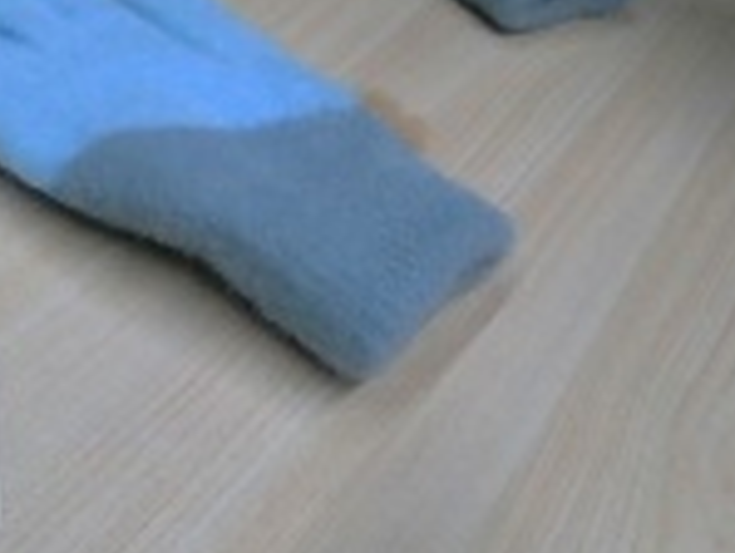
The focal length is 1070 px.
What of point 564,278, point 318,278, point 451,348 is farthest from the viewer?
point 564,278

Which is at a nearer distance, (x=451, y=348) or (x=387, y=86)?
(x=451, y=348)

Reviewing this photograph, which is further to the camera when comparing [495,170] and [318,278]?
[495,170]

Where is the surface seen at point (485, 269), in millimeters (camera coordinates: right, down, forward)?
(23, -1, 219)

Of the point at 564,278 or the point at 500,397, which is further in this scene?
the point at 564,278

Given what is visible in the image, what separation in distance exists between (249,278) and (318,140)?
0.136 ft

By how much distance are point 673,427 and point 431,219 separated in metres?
0.060

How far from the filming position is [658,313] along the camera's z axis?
0.227 metres

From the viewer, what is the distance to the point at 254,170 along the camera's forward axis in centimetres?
19.0

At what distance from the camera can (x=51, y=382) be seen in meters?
0.166

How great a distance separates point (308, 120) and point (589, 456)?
84mm

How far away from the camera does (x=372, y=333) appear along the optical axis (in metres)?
0.175

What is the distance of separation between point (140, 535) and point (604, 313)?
11.0 centimetres

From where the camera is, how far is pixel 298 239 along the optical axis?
0.591 ft

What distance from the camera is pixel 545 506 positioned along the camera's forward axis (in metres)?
0.182

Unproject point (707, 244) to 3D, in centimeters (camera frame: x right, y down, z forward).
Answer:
(7.7, -0.7, 25.1)

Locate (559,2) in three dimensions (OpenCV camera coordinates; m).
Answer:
(0.052, -0.074, 0.298)

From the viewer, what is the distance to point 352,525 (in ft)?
0.546

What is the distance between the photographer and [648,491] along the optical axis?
192mm

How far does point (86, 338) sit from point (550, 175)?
0.396ft

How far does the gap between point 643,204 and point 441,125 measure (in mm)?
50

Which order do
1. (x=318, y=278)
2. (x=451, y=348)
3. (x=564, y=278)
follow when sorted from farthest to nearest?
(x=564, y=278), (x=451, y=348), (x=318, y=278)

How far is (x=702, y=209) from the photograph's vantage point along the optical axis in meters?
0.260
